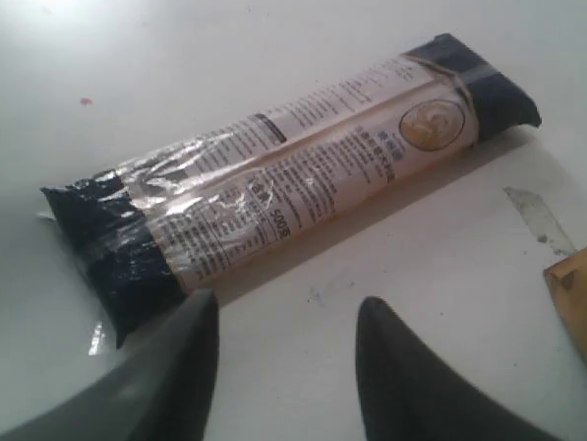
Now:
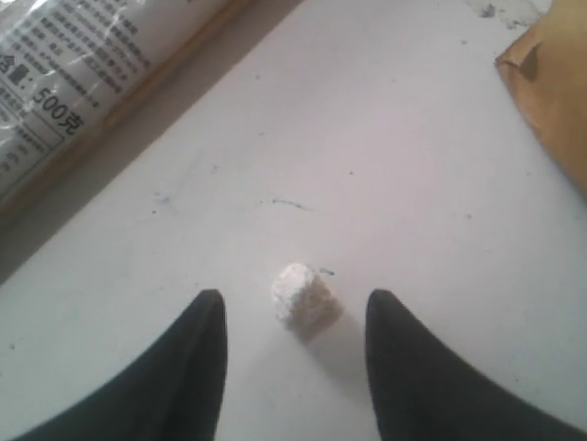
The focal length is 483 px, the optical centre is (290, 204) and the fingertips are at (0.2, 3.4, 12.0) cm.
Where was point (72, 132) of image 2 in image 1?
[282, 238]
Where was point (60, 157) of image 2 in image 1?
[269, 250]
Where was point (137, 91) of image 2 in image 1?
[322, 224]
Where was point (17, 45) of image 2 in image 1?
[266, 180]
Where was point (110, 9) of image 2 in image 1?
[324, 175]
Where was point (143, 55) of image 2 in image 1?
[334, 205]
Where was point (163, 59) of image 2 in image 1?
[342, 210]
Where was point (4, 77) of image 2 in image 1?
[255, 195]
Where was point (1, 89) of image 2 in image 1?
[252, 201]
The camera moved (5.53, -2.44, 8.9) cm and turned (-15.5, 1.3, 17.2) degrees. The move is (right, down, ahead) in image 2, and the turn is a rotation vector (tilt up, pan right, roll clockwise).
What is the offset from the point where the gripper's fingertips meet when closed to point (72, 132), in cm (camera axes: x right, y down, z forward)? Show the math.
In image 1: (282, 238)
Lens distortion: small
Corrected for the turn = (282, 238) rotated by (15.5, -1.3, -17.2) degrees = (262, 111)
Parallax in x = 262 - 72 = 190 px
Pixels from centre = 262 - 290 = -28 px
Depth = (focal length · move right - pixels from centre · move ahead) / parallax = (483 · 5.53 - (-28) · 8.9) / 190 = (2670.99 - (-249.2)) / 190 = 2920.19 / 190 = 15.4 cm
Right of the camera = (x - centre x) · depth / focal length = (72 - 290) · 15.4 / 483 = -7.0 cm
Down from the camera = (y - centre y) · depth / focal length = (132 - 204) · 15.4 / 483 = -2.3 cm
From the fingertips = (right, down, depth) - fingertips = (-7.0, -2.3, 15.4) - (0.2, 3.4, 12.0) = (-7.2, -5.7, 3.4) cm
Between the fingers? no
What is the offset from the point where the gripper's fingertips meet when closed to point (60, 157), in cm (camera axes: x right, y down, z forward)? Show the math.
In image 1: (269, 250)
Lens distortion: small
Corrected for the turn = (269, 250) rotated by (15.5, -1.3, -17.2) degrees = (253, 126)
Parallax in x = 253 - 60 = 193 px
Pixels from centre = 253 - 290 = -37 px
Depth = (focal length · move right - pixels from centre · move ahead) / parallax = (483 · 5.53 - (-37) · 8.9) / 193 = (2670.99 - (-329.3)) / 193 = 3000.29 / 193 = 15.5 cm
Right of the camera = (x - centre x) · depth / focal length = (60 - 290) · 15.5 / 483 = -7.4 cm
Down from the camera = (y - centre y) · depth / focal length = (157 - 204) · 15.5 / 483 = -1.5 cm
From the fingertips = (right, down, depth) - fingertips = (-7.4, -1.5, 15.5) - (0.2, 3.4, 12.0) = (-7.6, -4.9, 3.5) cm
Between the fingers? no
